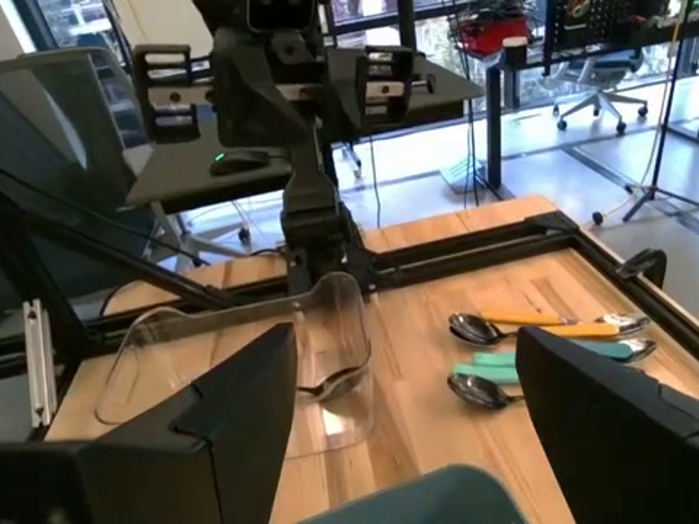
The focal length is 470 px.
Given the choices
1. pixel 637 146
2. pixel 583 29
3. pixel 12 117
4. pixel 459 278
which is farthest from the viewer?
pixel 637 146

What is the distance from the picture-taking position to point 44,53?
1.647 metres

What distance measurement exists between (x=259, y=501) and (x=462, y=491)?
0.315 metres

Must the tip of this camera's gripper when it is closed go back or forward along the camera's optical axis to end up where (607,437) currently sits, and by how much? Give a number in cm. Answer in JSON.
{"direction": "back", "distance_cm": 3.7}

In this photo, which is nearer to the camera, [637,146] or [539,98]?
[637,146]

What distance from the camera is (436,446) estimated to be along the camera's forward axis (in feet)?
1.494

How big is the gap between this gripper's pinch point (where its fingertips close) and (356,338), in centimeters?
50.5

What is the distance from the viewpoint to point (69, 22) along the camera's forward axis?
9.437 feet

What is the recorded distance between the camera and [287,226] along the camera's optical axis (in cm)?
62.8

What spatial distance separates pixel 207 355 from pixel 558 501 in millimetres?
441

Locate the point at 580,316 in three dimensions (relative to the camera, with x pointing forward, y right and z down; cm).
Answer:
(56.9, 28.6, 6.8)

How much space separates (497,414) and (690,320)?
255 mm

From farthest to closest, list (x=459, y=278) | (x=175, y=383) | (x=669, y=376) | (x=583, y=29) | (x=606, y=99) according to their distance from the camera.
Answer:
(x=606, y=99) → (x=583, y=29) → (x=459, y=278) → (x=175, y=383) → (x=669, y=376)

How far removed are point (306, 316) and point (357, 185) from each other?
2.491m

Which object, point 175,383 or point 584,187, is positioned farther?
point 584,187

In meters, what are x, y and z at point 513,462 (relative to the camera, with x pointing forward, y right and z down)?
(0.426, 0.151, 0.185)

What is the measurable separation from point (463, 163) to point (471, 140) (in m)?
0.157

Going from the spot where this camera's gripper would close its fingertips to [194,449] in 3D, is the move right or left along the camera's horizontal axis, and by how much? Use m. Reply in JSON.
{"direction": "left", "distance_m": 0.035}

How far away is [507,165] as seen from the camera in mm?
3014

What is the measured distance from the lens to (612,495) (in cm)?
7.0

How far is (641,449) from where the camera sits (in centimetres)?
6.4

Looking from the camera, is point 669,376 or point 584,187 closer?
point 669,376

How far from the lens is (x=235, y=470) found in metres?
0.067

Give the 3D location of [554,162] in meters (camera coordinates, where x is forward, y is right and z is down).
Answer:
(2.943, 1.311, -0.639)

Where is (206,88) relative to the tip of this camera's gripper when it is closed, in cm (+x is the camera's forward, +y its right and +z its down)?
(19.1, -10.6, -12.7)

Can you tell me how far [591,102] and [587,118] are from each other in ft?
0.503

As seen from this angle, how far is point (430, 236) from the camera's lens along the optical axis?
0.772 metres
